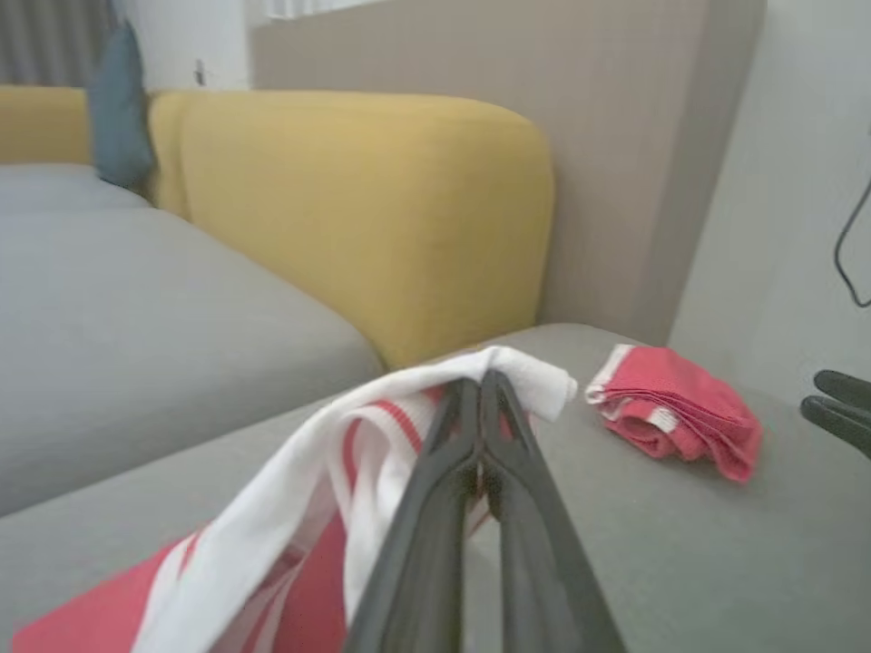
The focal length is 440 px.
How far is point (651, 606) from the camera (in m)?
0.278
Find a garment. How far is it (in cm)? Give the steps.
Position in the image: (669, 406)
Opposite edges: (604, 364), (755, 464)
Apparent span = √((755 − 604)² + (464 − 364)²) = 181 px
True span ≈ 16.6 cm
Depth = focal length × true span / apparent span = 440 × 16.6 / 181 = 40.4 cm
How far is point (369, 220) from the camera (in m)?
0.678
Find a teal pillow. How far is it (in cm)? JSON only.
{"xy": [116, 96], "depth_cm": 134.1}
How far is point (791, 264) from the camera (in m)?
0.791
